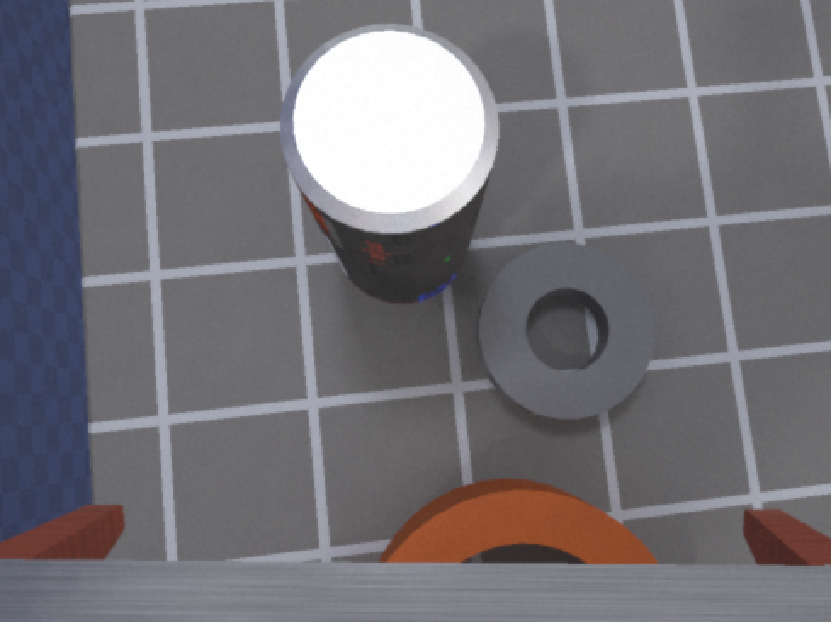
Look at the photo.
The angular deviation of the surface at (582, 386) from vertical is 90°.
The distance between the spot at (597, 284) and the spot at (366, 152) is 14.1 centimetres.
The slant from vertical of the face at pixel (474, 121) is 88°.
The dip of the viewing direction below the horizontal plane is 83°.
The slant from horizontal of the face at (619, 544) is 0°.
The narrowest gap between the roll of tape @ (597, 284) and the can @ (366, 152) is 1.3 centimetres.
